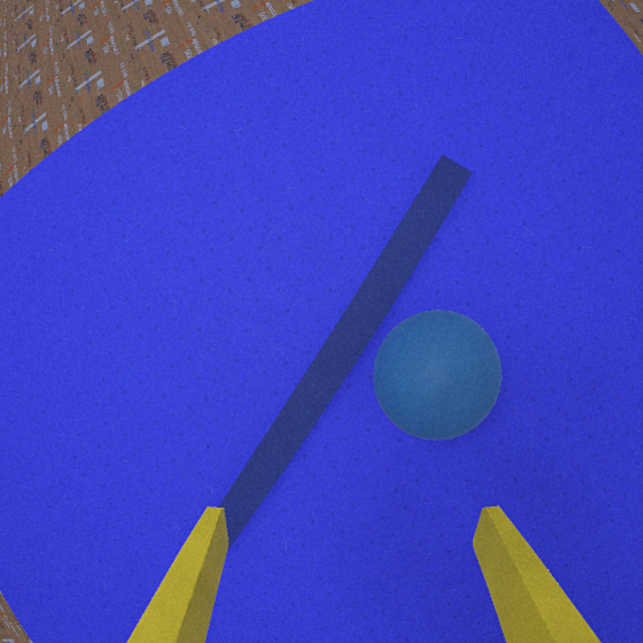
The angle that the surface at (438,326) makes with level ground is 50°.
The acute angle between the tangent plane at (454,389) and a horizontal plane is 8°.
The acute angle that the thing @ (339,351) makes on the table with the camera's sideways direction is 57°.
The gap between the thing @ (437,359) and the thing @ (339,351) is 15 millimetres.
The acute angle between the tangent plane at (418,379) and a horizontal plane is 23°.
